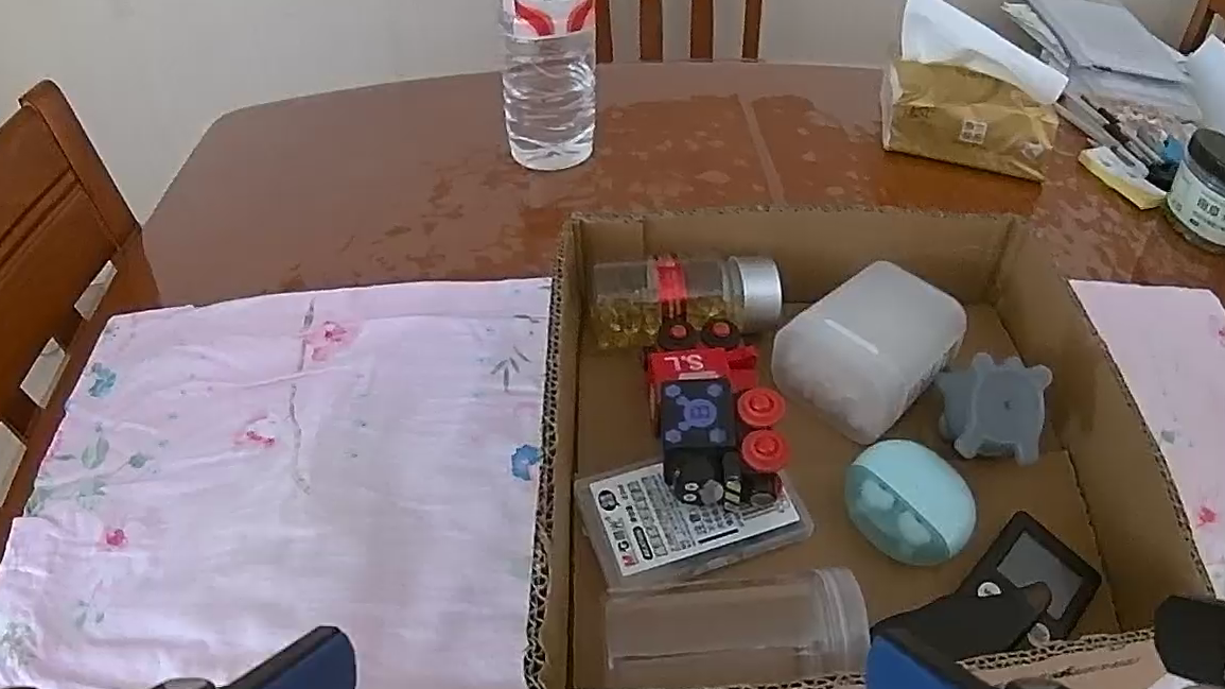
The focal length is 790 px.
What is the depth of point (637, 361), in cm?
39.2
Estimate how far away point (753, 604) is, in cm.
26.0
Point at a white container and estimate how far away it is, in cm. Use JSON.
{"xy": [864, 350], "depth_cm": 33.6}
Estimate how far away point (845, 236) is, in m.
0.39
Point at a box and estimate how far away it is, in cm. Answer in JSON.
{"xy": [1100, 488], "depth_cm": 31.2}
